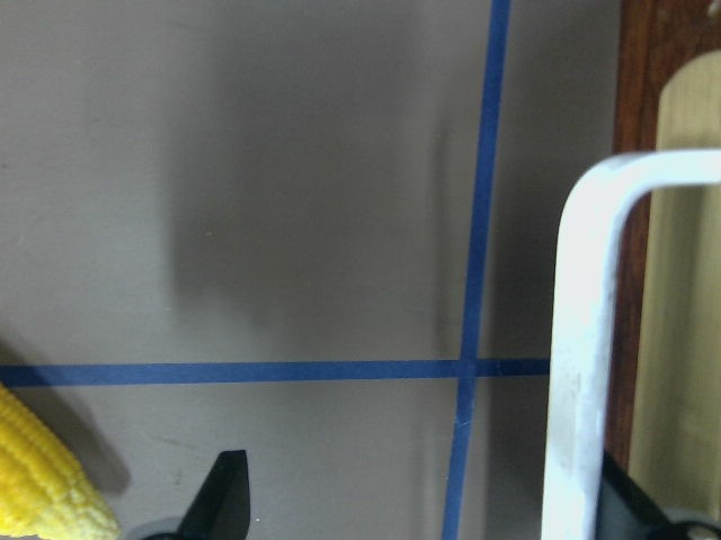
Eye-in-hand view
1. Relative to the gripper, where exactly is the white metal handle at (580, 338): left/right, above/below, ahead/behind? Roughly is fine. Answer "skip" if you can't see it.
It's 4 cm right, 4 cm up and 2 cm back.
